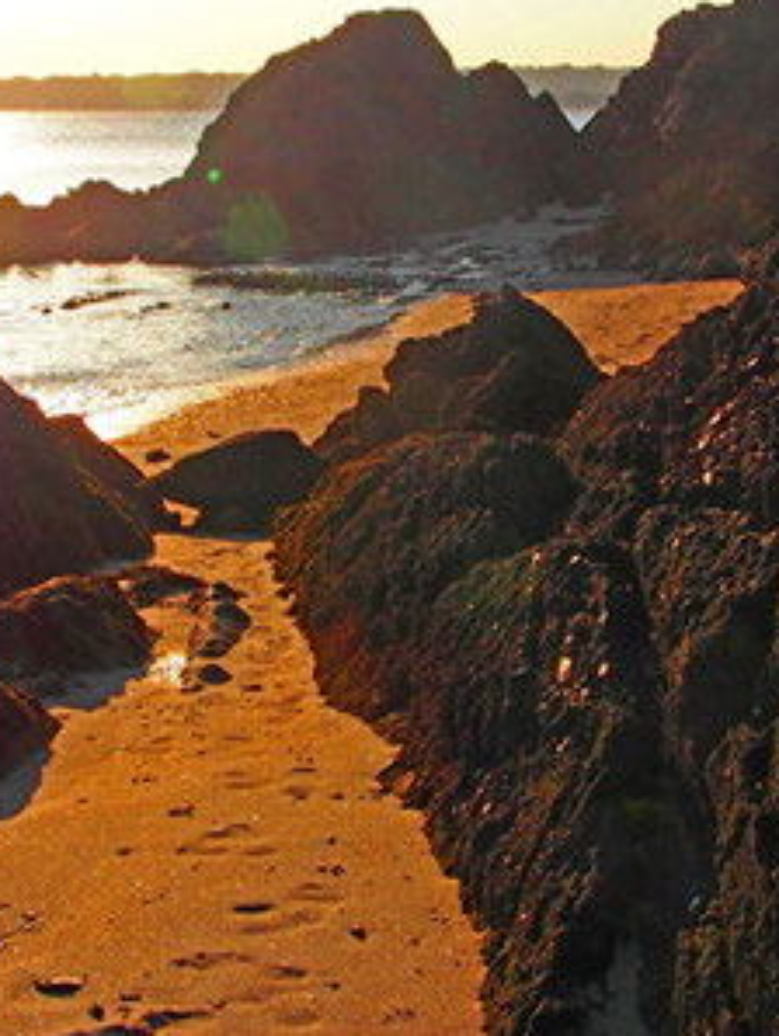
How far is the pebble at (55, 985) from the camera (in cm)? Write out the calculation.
Edge pixels: (33, 986), (84, 986)
Physical size ≈ 26.6 cm
Size in pixels = 84 − 33 = 51 px
Focal length ≈ 1530 px
Distance = focal length × physical size / size in pixels = 1530 × 26.6 / 51 = 798.0 cm
